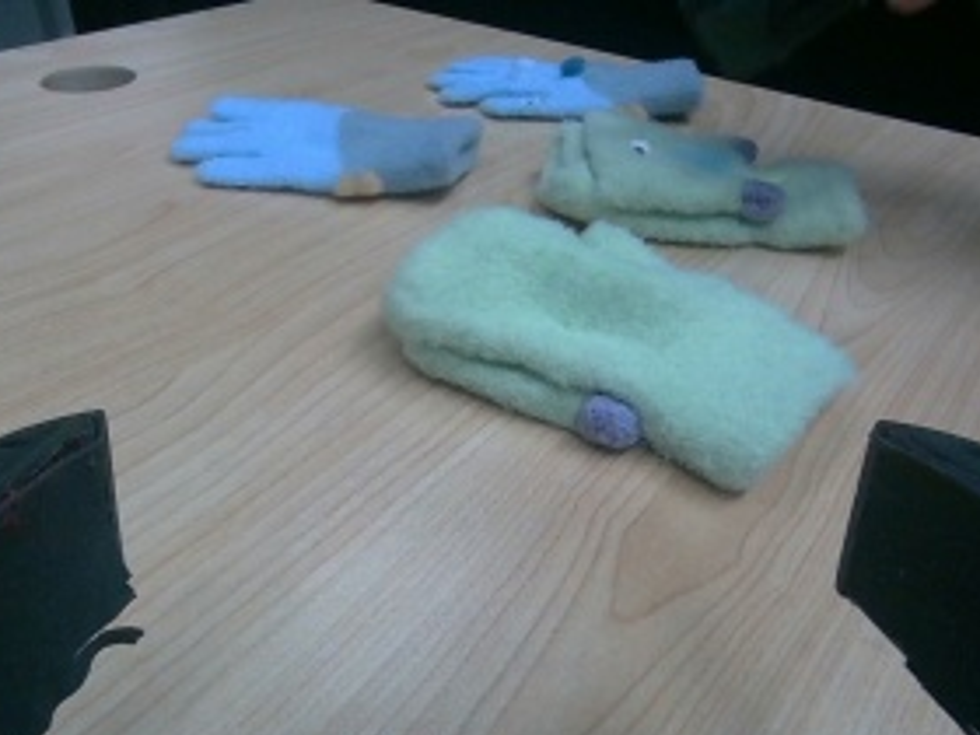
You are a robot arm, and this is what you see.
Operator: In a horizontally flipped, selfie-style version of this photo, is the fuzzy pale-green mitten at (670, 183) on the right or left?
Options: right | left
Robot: left
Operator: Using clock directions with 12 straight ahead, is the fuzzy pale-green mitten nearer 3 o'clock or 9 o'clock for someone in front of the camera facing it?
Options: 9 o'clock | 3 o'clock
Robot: 9 o'clock
